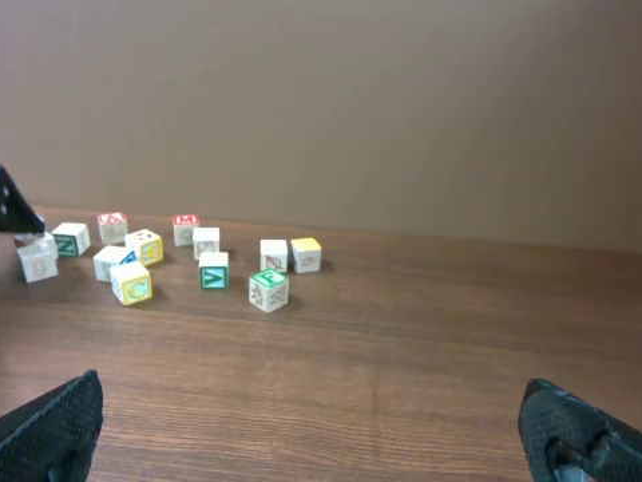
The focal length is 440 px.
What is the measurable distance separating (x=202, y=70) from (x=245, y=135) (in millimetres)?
97

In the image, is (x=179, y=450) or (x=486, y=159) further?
(x=486, y=159)

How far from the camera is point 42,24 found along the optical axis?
1.721 feet

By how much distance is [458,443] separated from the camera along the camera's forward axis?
0.314m

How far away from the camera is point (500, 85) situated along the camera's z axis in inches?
22.03

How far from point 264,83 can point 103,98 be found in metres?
0.215

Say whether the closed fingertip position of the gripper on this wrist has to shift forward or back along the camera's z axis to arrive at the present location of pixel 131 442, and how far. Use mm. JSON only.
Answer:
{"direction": "forward", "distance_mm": 194}

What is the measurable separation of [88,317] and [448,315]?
1.179ft

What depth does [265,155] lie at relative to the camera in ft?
1.961

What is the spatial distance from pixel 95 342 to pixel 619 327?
529 mm

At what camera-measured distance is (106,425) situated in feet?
0.985

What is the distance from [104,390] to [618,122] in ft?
2.208

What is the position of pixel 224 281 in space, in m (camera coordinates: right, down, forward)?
(-0.105, 0.044, 0.465)

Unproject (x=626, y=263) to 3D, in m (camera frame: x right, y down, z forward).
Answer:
(0.436, 0.031, 0.624)

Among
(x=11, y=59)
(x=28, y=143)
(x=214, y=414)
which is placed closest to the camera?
(x=214, y=414)

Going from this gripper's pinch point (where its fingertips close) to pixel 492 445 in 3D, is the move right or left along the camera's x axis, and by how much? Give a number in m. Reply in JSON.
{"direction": "right", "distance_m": 0.127}

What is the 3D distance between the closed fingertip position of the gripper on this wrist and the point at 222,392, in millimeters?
266

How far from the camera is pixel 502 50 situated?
0.541 m

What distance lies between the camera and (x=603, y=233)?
0.650 meters

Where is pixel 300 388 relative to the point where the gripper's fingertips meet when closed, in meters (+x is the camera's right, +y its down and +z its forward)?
(-0.014, 0.084, 0.254)

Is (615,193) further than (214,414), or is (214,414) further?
(615,193)

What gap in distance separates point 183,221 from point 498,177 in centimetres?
43.3

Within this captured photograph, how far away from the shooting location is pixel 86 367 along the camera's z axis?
347mm

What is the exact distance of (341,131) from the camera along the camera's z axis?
0.585m

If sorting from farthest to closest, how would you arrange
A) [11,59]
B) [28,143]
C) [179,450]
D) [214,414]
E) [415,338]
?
1. [28,143]
2. [11,59]
3. [415,338]
4. [214,414]
5. [179,450]

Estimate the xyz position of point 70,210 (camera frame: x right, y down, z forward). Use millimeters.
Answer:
(-366, -44, 620)

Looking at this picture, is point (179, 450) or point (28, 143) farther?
point (28, 143)
